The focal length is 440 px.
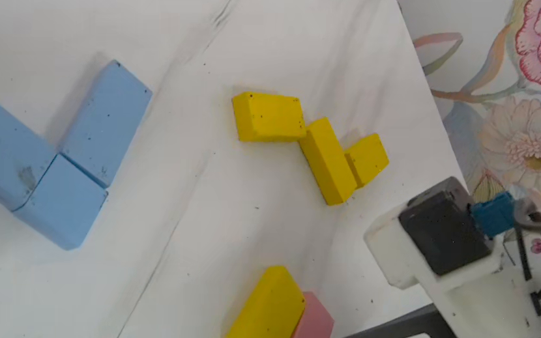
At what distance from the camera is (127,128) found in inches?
8.56

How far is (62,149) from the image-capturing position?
0.623ft

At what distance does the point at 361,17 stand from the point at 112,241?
0.386m

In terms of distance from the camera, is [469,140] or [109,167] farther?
[469,140]

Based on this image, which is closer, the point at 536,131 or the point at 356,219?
the point at 356,219

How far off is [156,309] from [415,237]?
129mm

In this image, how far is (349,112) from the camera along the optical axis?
42.8 cm

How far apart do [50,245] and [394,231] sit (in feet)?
0.508

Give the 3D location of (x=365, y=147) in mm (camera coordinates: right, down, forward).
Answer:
(79, -19, 405)

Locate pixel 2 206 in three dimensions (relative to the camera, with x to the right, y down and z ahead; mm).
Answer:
(-117, 15, 176)

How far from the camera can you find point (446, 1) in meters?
0.637

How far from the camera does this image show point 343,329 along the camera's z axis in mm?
344

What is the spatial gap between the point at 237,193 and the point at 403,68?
0.340 meters

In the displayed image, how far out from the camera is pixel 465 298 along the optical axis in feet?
0.701

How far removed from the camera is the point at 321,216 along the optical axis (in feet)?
1.167

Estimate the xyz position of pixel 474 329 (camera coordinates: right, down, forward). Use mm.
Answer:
(86, 65, 214)

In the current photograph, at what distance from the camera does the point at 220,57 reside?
30.8cm

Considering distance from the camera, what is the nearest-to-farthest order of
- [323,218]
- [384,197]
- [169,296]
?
1. [169,296]
2. [323,218]
3. [384,197]

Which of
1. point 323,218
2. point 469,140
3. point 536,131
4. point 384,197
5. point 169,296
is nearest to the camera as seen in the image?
point 169,296

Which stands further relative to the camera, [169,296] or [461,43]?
[461,43]

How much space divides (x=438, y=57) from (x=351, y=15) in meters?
0.231

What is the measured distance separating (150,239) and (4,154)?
0.291 ft

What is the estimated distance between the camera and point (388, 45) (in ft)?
1.762
